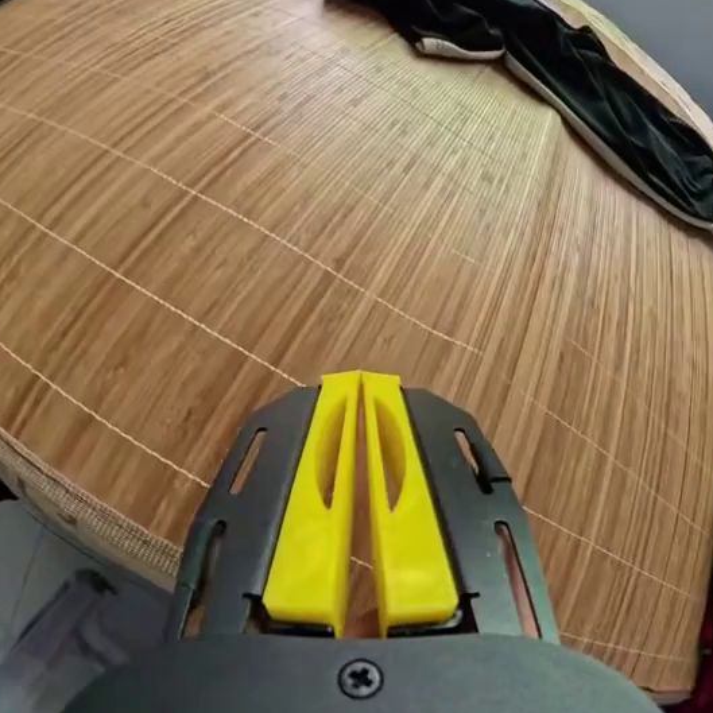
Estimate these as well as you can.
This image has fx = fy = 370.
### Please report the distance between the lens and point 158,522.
175 millimetres or so.

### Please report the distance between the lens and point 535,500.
247 millimetres or so.

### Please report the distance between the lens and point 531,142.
383 millimetres or so.

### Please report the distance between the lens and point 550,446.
265 millimetres or so.

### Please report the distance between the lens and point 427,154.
316 millimetres or so.

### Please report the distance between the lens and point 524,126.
391 millimetres or so.

